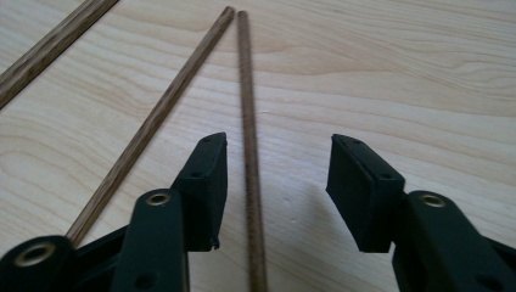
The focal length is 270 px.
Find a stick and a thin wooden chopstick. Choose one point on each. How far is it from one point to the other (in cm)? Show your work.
Stick: pixel (44, 52), depth ≈ 15.6 cm
Thin wooden chopstick: pixel (254, 228), depth ≈ 11.2 cm
Offset across the image ≈ 15.5 cm
Depth offset = 15.6 − 11.2 = 4.4 cm
Straight-line distance = √(offset across the image² + depth offset²) = √(15.5² + 4.4²) = 16.1 cm
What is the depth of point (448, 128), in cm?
13.5
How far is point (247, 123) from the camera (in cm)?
13.7
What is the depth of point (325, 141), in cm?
13.2
